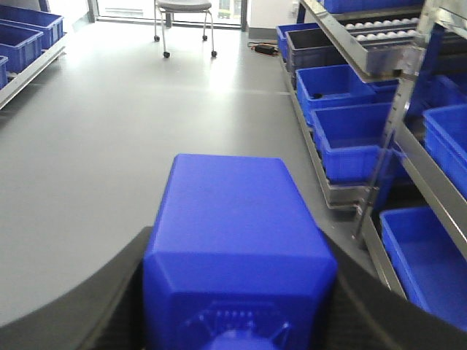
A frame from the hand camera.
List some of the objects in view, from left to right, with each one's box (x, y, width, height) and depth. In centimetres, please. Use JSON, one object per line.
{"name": "blue plastic bin", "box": [0, 5, 63, 44], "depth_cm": 257.3}
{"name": "blue plastic bin", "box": [0, 24, 43, 49], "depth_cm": 220.6}
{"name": "metal roller rack", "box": [0, 36, 67, 73], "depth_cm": 221.6}
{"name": "metal roller rack", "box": [287, 0, 180, 296], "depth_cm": 110.8}
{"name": "blue plastic bin", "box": [297, 65, 79, 62], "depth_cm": 212.4}
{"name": "blue plastic bin", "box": [312, 104, 79, 80], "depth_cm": 170.3}
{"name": "blue plastic bin", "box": [381, 207, 86, 124], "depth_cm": 114.4}
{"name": "blue plastic bin", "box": [424, 105, 43, 93], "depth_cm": 88.1}

